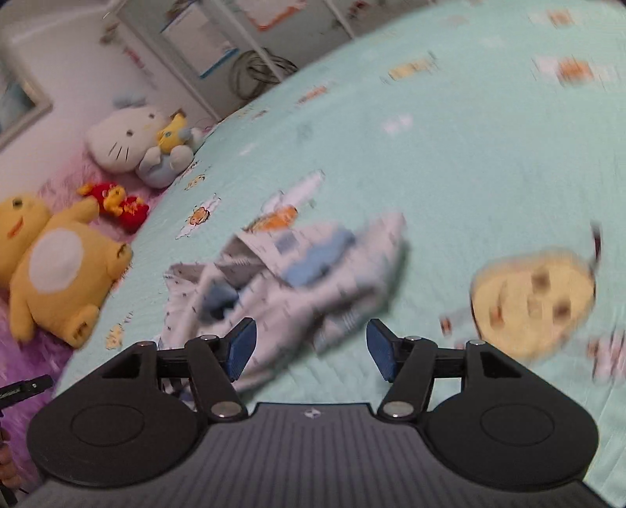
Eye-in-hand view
In this image, is the mint-green bedspread at (450, 156) over 0.15 meters away from the camera? (yes/no)
=> Yes
In this image, is the spot at (467, 336) over 0.098 meters away from the camera? (yes/no)
=> Yes
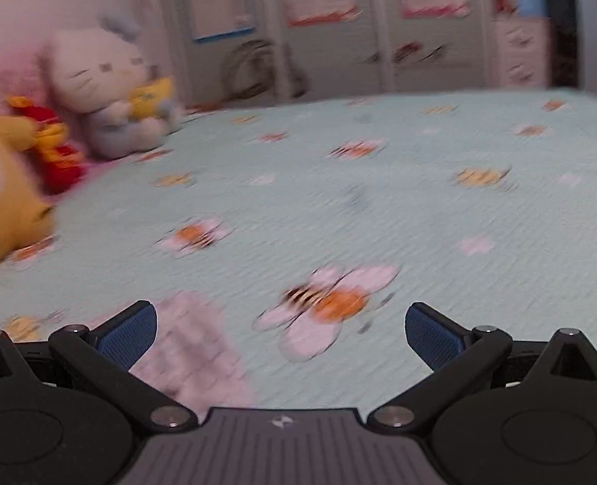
In this image, is the white cat plush at (110, 96) over 0.48 meters away from the camera? (yes/no)
=> Yes
In this image, is the spot at (312, 459) over 0.09 meters away from the camera? (yes/no)
=> No
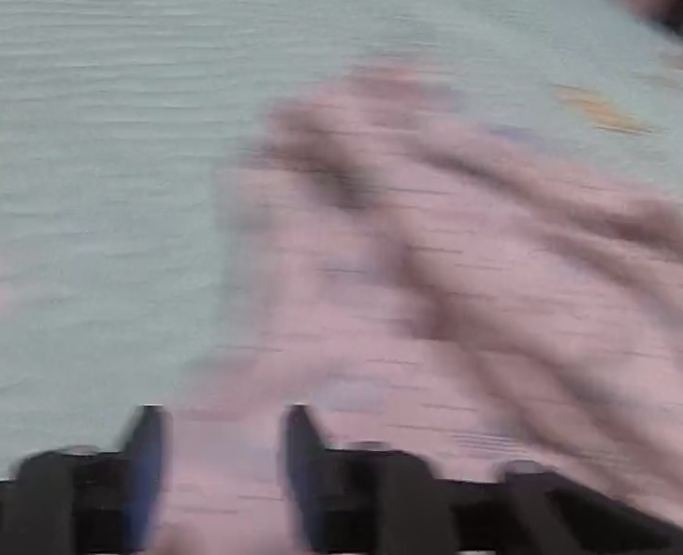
In this image, is the garment at (501, 273) over 0.27 meters away from the camera? (yes/no)
=> Yes
In this image, is the spot at (223, 105) over 0.23 meters away from the camera? (yes/no)
=> Yes
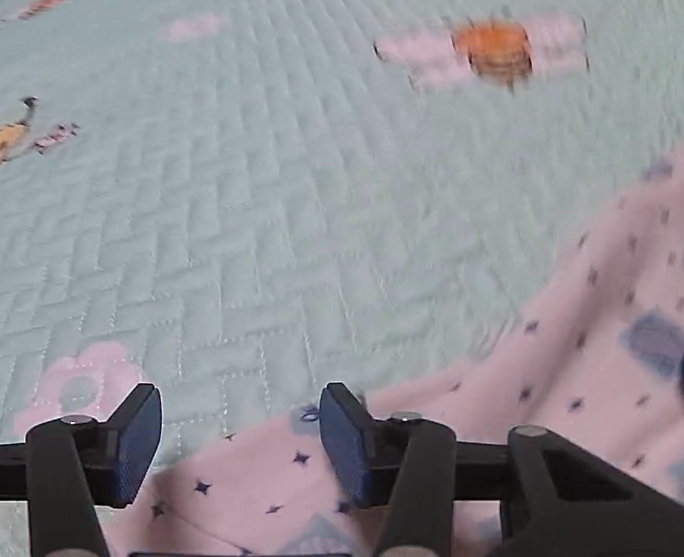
In this image, is the spot at (357, 312) over 0.4 meters away from the camera? (yes/no)
=> No
In this image, is the mint quilted bedspread at (249, 134) over 0.6 meters away from the camera? (yes/no)
=> No
